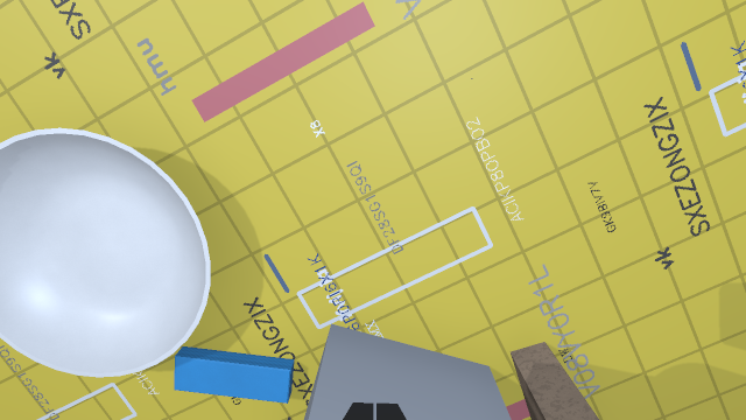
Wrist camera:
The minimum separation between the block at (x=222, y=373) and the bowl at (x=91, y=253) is 1.6 cm.
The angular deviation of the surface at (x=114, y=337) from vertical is 50°.
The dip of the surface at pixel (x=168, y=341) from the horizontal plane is 54°.
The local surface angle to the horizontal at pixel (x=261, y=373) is 1°.
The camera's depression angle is 77°.
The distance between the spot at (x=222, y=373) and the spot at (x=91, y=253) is 12.1 cm.
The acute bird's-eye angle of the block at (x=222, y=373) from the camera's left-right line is 7°.
